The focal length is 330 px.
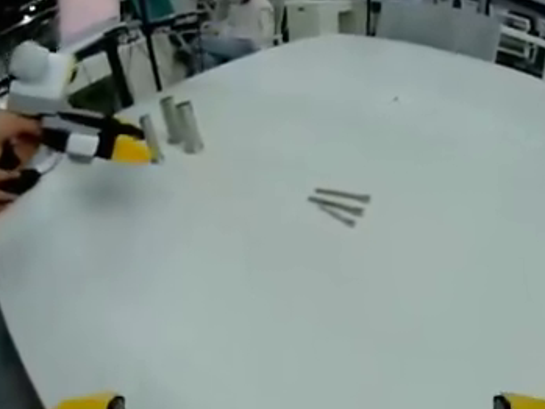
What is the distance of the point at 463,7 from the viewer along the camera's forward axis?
11.675 ft

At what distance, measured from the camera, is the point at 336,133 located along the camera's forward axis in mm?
411

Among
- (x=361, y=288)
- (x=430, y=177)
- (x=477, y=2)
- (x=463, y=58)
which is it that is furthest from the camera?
(x=477, y=2)

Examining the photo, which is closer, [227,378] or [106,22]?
[227,378]

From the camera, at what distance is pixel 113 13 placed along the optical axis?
601mm

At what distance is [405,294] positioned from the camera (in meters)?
0.210

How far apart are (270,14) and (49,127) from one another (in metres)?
2.344

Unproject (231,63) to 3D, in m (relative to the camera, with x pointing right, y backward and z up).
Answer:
(-0.108, -0.804, 0.369)

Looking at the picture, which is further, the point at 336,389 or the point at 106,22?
the point at 106,22

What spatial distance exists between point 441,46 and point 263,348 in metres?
1.077

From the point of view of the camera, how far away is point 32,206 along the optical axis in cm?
39.0

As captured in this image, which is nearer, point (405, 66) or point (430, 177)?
point (430, 177)

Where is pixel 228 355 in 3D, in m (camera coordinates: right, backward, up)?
(-0.029, -0.192, -0.093)

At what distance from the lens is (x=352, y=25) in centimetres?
339.3

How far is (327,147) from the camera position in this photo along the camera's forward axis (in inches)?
15.04

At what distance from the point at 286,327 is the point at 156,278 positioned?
115 millimetres

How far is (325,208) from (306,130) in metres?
0.167

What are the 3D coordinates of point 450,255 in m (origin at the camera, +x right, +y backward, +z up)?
(0.139, -0.232, -0.036)

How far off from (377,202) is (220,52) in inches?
83.41

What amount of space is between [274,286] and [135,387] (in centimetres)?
12.1

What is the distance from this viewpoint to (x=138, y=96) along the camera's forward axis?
1986 mm

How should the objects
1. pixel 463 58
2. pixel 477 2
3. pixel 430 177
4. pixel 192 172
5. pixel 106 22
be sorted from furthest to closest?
1. pixel 477 2
2. pixel 463 58
3. pixel 106 22
4. pixel 192 172
5. pixel 430 177

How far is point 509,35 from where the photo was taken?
102.23 inches
